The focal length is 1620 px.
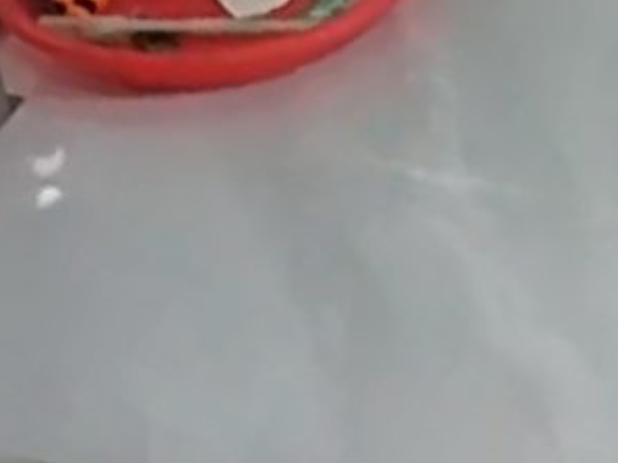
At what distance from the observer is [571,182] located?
27.08 inches

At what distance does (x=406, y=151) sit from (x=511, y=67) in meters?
0.076

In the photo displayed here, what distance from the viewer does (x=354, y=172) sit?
2.329 ft

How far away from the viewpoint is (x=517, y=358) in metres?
0.611

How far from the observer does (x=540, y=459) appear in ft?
1.865

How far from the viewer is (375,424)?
59.3 cm

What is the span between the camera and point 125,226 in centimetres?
69.6

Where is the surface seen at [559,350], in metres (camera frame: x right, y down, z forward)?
(0.095, 0.045, 0.613)

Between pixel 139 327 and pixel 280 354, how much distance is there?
2.30 inches

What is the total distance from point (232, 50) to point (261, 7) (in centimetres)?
3.7

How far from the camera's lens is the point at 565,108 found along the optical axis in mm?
726

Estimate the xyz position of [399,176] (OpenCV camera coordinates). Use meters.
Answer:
(0.039, -0.024, 0.703)

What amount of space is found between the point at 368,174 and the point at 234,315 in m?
0.102

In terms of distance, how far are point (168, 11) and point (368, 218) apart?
0.655 feet

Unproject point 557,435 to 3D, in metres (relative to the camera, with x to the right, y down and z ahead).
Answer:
(0.089, 0.073, 0.577)

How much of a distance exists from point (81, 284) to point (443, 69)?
20.4 centimetres

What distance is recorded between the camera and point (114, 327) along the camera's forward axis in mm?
646

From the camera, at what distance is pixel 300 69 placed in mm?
779
